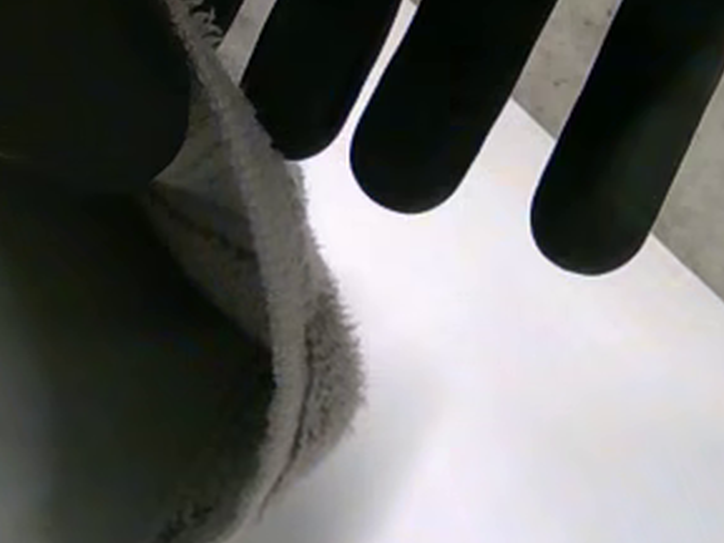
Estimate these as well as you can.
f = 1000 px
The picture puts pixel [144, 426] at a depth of 18.5 cm.
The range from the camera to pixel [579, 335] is 38.0 cm.
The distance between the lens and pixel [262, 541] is 18.5 cm.
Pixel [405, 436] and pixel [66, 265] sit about 9.4 cm from each other.
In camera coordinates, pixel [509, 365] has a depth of 31.6 cm.
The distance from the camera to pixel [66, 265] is 20.1 cm.
